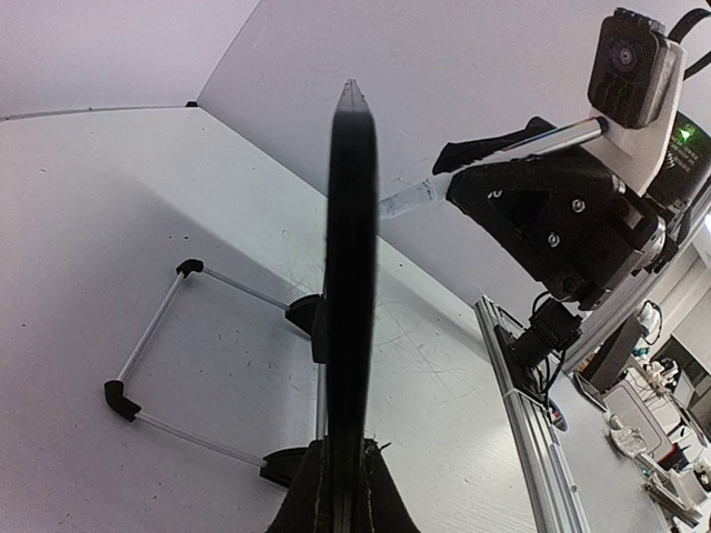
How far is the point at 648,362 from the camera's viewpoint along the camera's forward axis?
2.423 metres

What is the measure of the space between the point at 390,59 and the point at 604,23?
1.873 ft

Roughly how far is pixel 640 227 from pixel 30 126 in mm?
526

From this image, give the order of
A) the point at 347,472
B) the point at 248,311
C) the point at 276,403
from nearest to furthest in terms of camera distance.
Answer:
the point at 347,472, the point at 276,403, the point at 248,311

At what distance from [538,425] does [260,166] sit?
0.616 metres

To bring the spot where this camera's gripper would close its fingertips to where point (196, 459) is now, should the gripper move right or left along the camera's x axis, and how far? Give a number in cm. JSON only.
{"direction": "left", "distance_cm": 8.5}

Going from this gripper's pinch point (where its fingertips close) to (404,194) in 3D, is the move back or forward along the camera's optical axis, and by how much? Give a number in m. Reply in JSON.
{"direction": "forward", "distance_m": 0.061}

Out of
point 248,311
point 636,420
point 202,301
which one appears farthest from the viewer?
point 636,420

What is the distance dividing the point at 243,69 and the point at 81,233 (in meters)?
0.559

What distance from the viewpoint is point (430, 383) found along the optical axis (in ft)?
1.372

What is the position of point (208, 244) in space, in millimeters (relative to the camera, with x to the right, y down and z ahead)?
(-137, -15, 359)

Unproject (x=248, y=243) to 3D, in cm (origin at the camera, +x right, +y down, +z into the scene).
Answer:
(-10.9, -1.8, 41.0)

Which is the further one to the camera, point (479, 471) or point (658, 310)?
point (658, 310)

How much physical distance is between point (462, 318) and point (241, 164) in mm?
474

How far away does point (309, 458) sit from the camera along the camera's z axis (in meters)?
0.079

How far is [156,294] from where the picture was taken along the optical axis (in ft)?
0.862

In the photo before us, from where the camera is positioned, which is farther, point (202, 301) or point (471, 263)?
point (471, 263)

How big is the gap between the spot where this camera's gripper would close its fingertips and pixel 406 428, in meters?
0.260

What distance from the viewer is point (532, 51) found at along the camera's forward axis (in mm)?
582

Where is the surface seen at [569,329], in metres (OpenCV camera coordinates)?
(0.367, 0.114, 0.541)

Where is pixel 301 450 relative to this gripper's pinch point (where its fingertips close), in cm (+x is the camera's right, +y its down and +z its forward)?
(-2.8, 6.8, 12.3)

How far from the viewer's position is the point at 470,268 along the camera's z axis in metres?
0.761

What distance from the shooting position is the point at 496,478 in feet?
1.098

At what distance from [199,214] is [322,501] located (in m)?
0.373

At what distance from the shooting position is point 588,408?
0.722m

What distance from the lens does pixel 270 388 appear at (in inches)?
10.49
